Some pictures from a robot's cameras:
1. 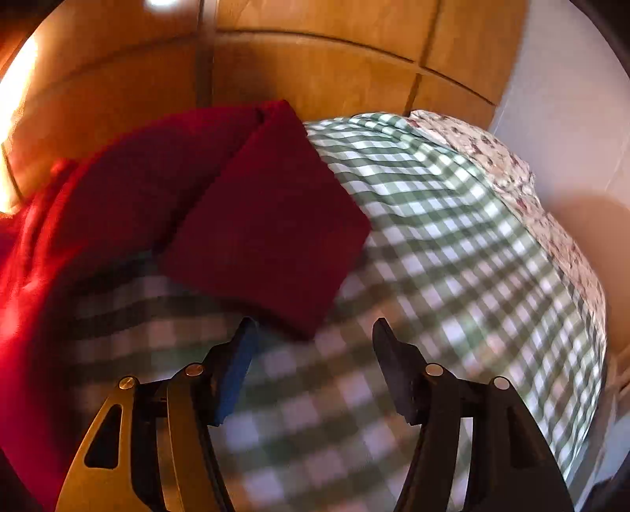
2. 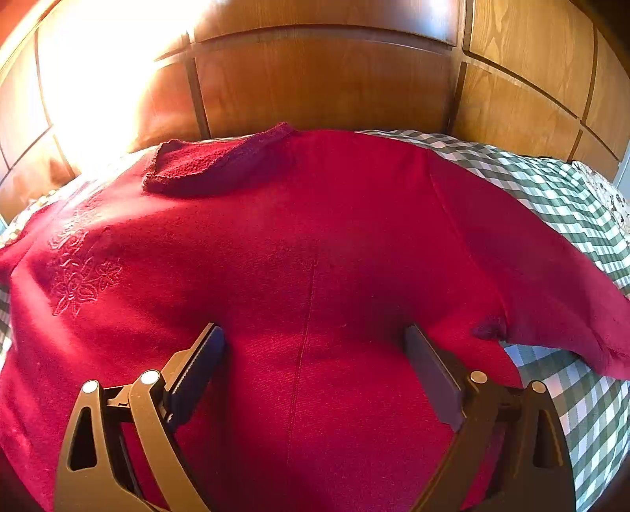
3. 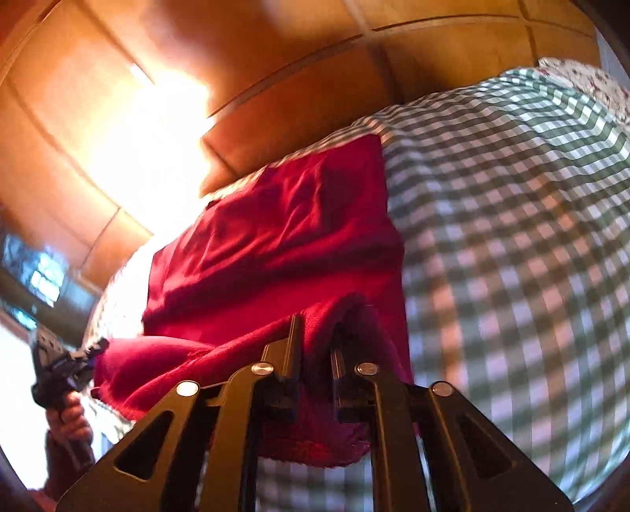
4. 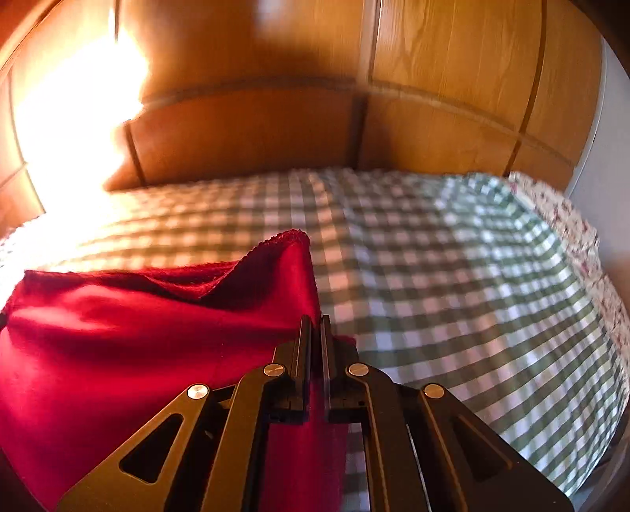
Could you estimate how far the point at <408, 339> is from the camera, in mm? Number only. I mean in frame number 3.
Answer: 153
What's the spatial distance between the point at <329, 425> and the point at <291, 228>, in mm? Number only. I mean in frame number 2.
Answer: 106
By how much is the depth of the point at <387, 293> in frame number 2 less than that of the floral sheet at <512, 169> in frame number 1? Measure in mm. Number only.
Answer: 231
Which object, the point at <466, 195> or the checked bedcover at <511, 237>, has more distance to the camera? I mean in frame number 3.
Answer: point at <466, 195>
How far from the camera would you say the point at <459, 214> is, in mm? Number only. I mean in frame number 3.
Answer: 180
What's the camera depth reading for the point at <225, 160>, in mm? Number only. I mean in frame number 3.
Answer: 500
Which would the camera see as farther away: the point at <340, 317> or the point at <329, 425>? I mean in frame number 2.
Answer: point at <340, 317>
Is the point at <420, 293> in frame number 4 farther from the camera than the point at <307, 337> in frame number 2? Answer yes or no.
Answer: yes
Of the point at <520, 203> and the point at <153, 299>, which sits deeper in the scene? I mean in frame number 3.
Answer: point at <153, 299>
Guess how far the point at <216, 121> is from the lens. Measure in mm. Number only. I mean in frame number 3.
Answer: 432
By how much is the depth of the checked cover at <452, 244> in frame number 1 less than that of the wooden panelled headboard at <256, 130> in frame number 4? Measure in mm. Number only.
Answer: 130
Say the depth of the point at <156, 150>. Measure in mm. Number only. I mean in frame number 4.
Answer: 318
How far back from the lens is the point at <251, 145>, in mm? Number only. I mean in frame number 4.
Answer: 344
